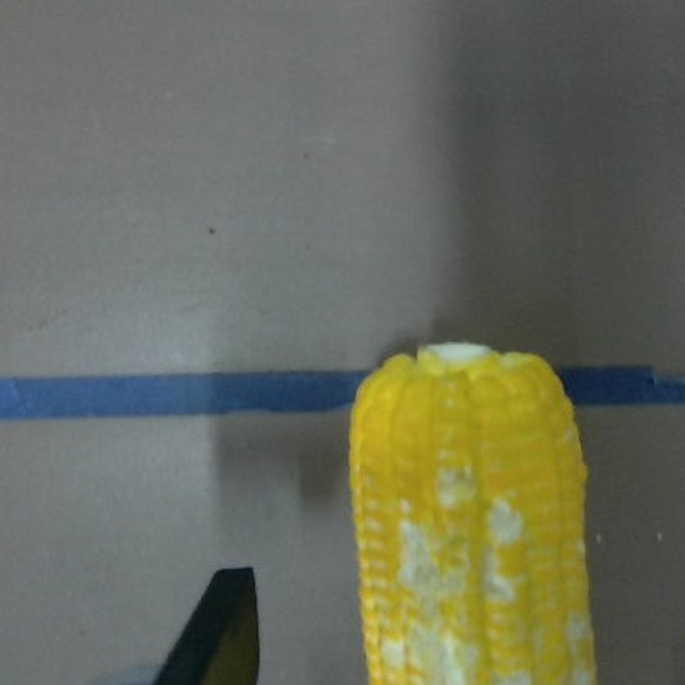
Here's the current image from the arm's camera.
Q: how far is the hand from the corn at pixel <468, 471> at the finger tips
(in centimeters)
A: roughly 3.1 centimeters
